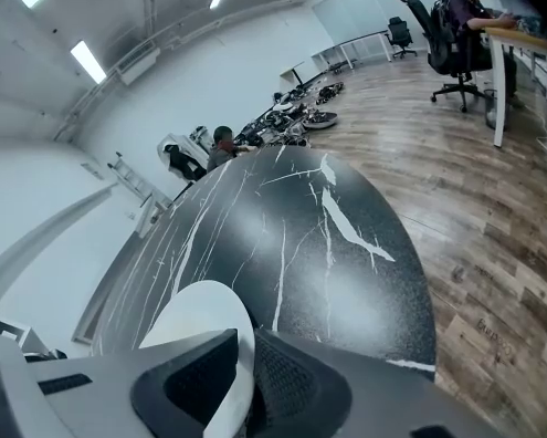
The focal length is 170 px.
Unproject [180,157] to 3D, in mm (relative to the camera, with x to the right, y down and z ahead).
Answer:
(-1237, -885, 2044)

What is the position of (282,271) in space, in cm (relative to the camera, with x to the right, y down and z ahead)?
(0.8, 4.2, 13.2)

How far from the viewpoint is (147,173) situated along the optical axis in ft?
10.193

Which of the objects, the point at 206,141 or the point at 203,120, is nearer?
the point at 206,141

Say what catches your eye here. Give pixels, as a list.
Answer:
- desk (542,47)

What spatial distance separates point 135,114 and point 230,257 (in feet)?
14.298

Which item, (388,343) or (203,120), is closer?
(388,343)

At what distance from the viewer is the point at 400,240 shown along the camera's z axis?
3.95 inches

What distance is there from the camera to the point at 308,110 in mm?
2485

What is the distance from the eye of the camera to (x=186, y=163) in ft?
7.086

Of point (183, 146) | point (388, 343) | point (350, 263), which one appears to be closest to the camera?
point (388, 343)

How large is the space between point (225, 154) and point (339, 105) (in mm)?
1958

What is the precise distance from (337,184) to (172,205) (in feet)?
1.722

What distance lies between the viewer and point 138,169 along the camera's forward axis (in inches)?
117.07

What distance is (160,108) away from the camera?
2843mm

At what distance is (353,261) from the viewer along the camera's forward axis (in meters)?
0.111

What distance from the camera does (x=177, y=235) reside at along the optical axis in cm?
29.8

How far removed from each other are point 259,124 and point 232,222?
3.716 meters
